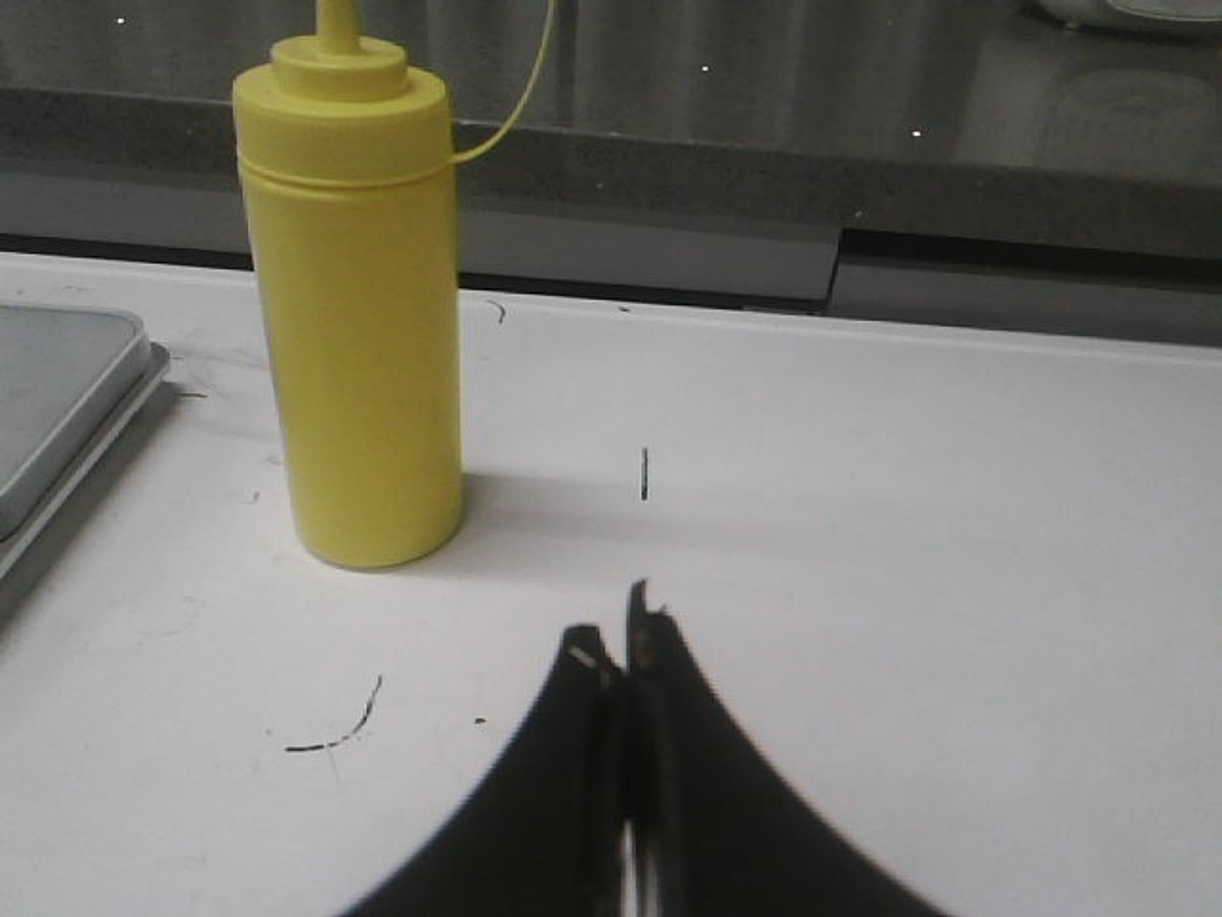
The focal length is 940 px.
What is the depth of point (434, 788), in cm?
27.0
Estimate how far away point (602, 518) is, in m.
0.379
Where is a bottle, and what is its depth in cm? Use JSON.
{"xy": [359, 316], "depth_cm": 28.3}
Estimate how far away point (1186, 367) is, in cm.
52.4
